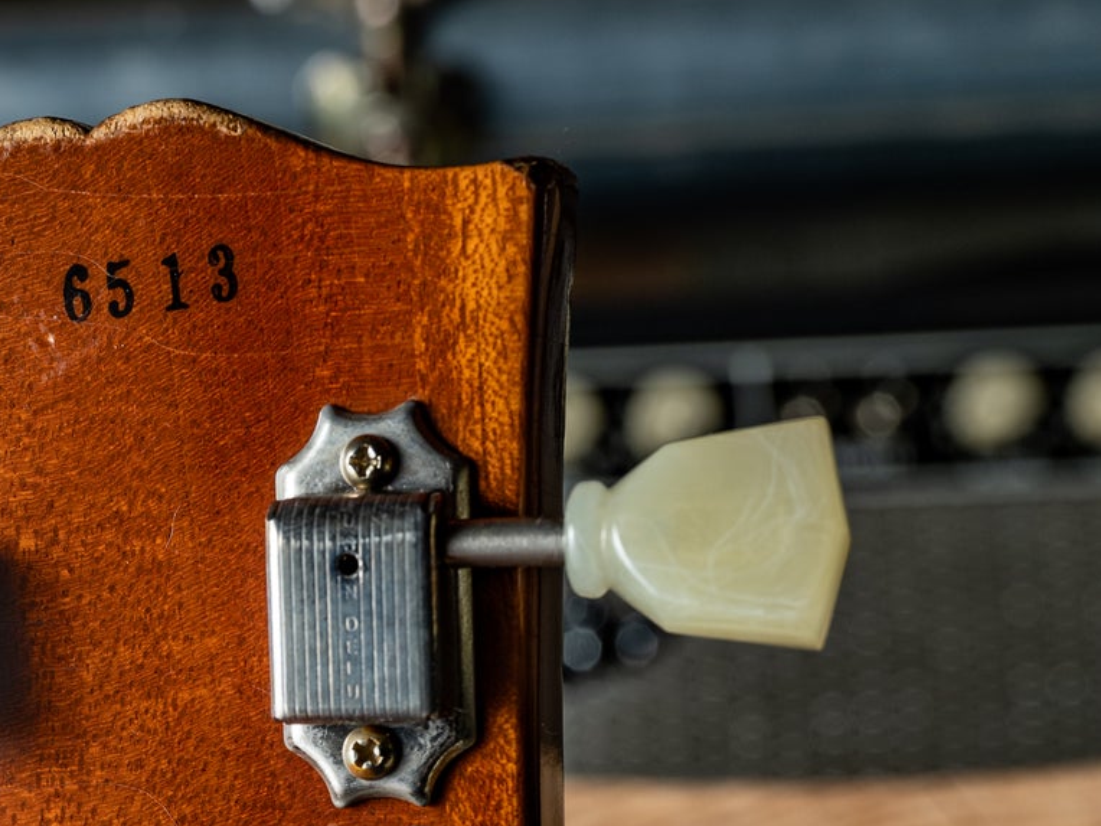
> Distance of the point at column 471, row 529 from camera < 500 millimeters? Return a boolean.
true
> Measure the straight-line distance from the cream plastic tuner button at pixel column 721, row 534 to the point at column 471, row 529.
22 millimeters
> Length of the straight line joining the tuning machine at pixel column 430, row 544 and the point at column 409, row 649?
10 millimeters
